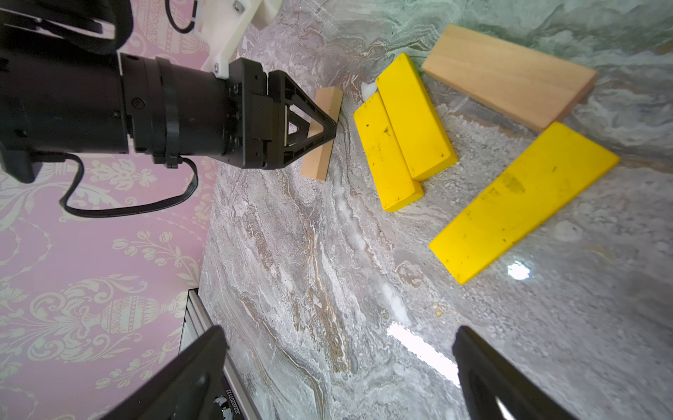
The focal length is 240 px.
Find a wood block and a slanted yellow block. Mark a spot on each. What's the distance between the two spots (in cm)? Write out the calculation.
Wood block: at (531, 85), depth ~ 12.5 cm
Slanted yellow block: at (398, 188), depth ~ 17.7 cm
Gap across the image ~ 7.5 cm
Depth gap = 17.7 - 12.5 = 5.2 cm
Distance = sqrt(gap across the image**2 + depth gap**2) = sqrt(7.5**2 + 5.2**2) = 9.1 cm
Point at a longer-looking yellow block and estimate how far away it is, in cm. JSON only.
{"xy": [562, 163], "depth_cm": 11.4}
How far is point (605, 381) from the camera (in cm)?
10.9
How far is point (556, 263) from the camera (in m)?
0.124
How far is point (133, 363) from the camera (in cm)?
54.5
